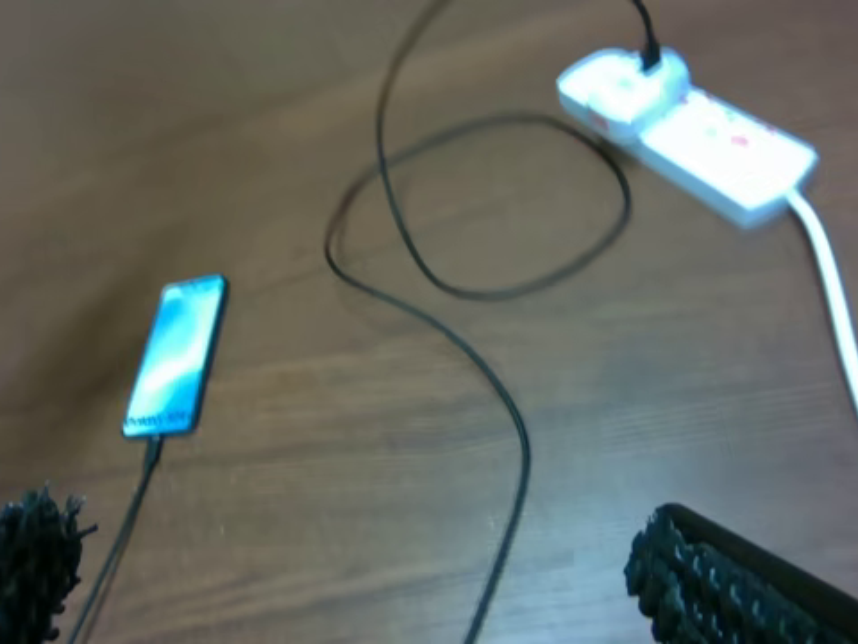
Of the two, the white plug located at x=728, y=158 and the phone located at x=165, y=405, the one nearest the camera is the white plug.
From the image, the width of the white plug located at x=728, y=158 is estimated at 6.8 cm.
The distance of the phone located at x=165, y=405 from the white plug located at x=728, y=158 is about 47.1 cm.
